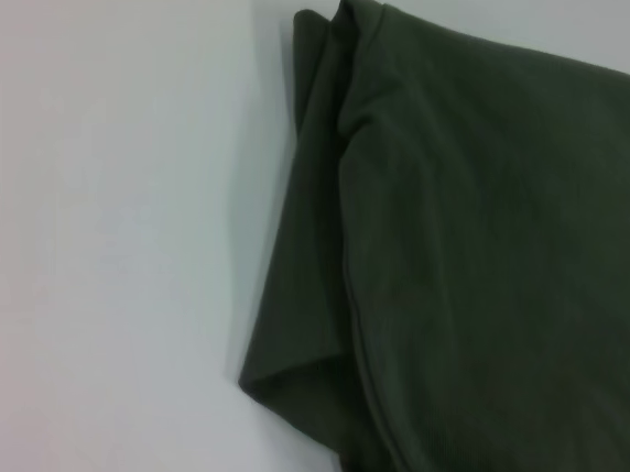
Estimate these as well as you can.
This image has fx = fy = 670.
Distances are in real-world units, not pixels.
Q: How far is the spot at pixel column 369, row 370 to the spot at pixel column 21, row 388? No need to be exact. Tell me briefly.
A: The distance is about 0.10 m.
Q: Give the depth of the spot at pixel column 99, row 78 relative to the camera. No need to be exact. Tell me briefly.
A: It's 0.22 m away.
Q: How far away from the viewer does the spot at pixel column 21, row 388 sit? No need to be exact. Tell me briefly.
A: Depth: 0.17 m.
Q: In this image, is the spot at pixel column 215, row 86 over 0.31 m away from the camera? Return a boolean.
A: False
